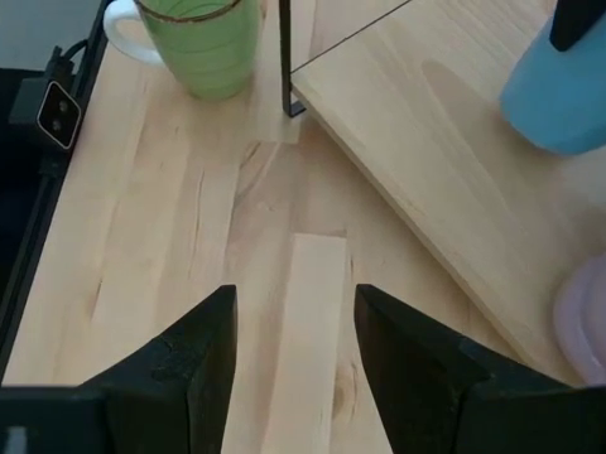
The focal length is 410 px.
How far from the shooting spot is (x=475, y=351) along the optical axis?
7.1 cm

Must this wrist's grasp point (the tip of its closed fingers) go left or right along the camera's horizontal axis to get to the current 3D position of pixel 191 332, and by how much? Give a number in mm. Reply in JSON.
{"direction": "left", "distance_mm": 20}

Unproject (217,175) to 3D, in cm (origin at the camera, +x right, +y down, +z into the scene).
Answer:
(-7.2, -4.2, 33.6)

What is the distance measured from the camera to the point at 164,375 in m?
0.058

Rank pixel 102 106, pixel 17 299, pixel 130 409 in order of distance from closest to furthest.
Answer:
pixel 130 409
pixel 17 299
pixel 102 106

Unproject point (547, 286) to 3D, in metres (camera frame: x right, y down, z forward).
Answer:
(0.152, 0.038, 0.271)

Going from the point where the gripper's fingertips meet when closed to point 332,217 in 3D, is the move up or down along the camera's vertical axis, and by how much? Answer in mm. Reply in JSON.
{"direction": "up", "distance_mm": 27}

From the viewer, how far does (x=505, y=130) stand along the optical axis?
0.307 metres

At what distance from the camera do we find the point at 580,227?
0.285 m

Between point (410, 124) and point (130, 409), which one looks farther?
point (410, 124)

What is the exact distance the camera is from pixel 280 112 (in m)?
0.358

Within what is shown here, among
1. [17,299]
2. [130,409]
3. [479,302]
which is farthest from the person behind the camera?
[17,299]

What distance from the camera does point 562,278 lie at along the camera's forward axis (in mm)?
273

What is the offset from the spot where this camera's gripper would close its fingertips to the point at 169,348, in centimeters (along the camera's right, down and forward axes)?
(-2.2, 0.1, -4.3)

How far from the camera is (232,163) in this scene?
34.0cm

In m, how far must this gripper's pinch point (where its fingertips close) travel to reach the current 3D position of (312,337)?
0.196

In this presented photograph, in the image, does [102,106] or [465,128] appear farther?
[102,106]

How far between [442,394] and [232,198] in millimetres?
279

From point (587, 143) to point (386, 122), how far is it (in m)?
0.124

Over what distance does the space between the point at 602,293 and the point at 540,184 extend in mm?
97

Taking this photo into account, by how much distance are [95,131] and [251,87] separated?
14.5cm

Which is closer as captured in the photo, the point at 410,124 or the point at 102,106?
the point at 410,124

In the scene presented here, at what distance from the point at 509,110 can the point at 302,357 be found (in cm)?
21.8

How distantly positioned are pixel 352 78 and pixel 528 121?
12.3cm

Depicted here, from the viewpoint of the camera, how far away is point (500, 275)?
273 mm

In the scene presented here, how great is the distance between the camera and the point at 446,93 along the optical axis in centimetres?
31.6

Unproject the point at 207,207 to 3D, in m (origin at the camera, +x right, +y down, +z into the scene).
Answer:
(-0.078, -0.016, 0.326)
